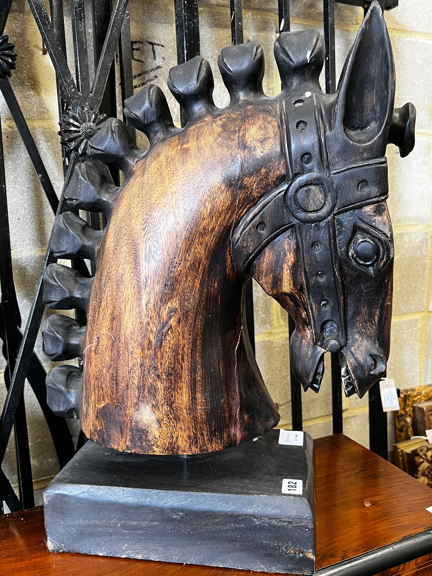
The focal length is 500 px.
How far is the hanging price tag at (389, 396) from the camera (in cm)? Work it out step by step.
Edge pixels: (386, 377), (392, 410)
True size ≈ 8.2 cm
Size in pixels = √((392 - 386)² + (410 - 377)²) = 34 px
Distance = focal length · true size / size in pixels = 500 · 8.2 / 34 = 120.6 cm
